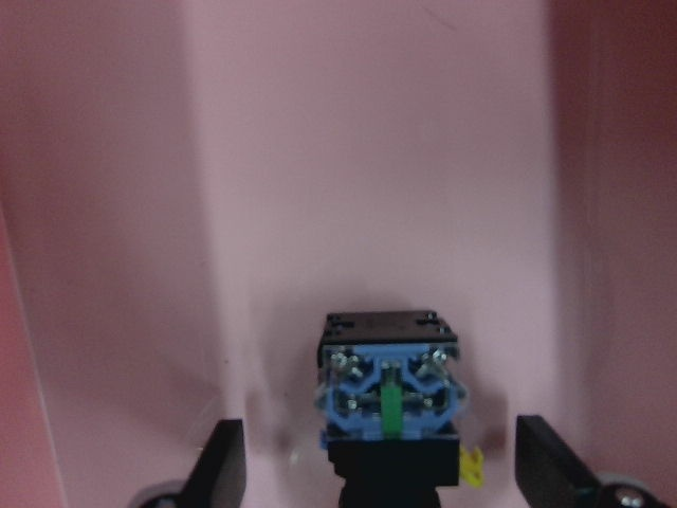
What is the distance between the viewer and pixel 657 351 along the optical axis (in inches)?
5.67

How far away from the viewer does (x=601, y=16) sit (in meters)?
0.128

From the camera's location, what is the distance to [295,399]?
0.148m

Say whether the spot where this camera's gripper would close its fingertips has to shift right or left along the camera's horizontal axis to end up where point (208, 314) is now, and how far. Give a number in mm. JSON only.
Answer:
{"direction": "left", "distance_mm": 51}

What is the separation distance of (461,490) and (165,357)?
0.100m

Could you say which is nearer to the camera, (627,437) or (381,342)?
(381,342)

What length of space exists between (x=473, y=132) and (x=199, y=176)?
0.076m

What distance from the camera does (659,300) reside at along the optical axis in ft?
0.463

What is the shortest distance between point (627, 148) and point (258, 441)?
13.6 centimetres

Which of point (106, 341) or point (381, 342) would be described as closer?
point (381, 342)

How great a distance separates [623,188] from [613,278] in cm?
2.6

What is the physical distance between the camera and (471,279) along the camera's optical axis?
0.141 m

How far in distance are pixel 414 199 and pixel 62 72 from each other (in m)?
0.102

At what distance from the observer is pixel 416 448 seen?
117mm

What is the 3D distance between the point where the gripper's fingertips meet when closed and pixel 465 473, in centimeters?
4.4

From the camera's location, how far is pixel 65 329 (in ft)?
0.476

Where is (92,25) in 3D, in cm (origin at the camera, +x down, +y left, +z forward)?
(-6.1, 6.6, 13.1)

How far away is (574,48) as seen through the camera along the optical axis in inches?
5.11

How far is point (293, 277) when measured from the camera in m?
0.142

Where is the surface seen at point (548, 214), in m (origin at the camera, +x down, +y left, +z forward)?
(-0.012, -0.058, 0.137)

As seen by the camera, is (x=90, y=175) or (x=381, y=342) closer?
(x=381, y=342)

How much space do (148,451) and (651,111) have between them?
176mm

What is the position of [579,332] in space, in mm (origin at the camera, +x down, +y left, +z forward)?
(22, -70, 143)

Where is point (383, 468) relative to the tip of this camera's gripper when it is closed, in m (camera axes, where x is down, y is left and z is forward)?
(-0.006, 0.002, -0.042)
